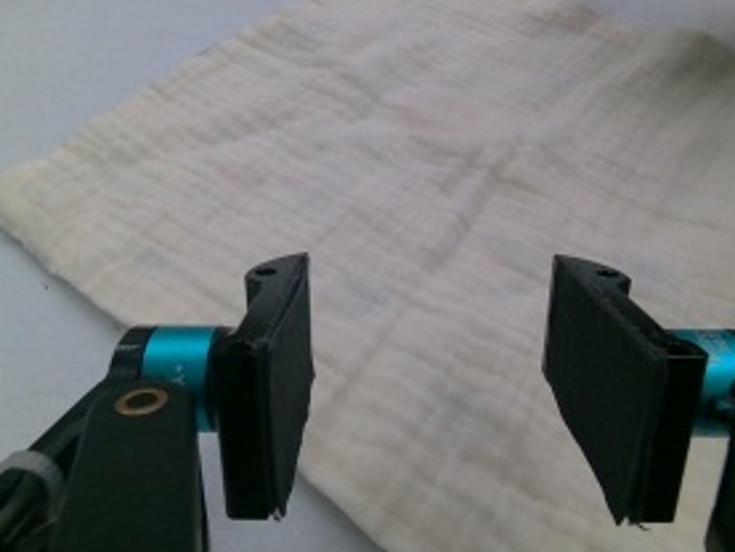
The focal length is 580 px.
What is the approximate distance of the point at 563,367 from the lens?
99 millimetres

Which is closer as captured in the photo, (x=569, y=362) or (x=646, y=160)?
(x=569, y=362)

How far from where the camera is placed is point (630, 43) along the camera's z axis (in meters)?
0.30

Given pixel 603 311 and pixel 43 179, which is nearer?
pixel 603 311

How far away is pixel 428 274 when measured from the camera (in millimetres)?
198

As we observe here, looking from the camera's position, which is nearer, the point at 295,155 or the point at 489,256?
the point at 489,256

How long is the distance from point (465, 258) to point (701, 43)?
21.0cm

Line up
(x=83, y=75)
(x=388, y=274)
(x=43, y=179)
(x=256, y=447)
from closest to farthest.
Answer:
1. (x=256, y=447)
2. (x=388, y=274)
3. (x=43, y=179)
4. (x=83, y=75)

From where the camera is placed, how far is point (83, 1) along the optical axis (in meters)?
0.32

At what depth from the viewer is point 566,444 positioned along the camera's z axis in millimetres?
160

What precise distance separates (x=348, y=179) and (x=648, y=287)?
116 millimetres

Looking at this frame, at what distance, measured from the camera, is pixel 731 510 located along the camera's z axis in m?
0.07

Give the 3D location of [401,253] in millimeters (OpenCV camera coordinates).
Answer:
(12, -8, 203)

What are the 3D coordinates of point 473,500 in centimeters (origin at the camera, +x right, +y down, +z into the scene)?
(2.8, 5.9, 15.0)

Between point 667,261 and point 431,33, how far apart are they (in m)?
0.17

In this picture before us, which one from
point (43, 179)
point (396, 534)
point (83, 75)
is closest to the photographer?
point (396, 534)

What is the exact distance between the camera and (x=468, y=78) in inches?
10.84

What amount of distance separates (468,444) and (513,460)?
1.3cm

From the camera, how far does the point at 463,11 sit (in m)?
0.32

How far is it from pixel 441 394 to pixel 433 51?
0.633ft

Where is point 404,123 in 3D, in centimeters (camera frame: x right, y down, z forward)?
(1.6, -6.7, 25.2)

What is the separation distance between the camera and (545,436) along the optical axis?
0.530 ft

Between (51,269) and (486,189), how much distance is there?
0.526 ft
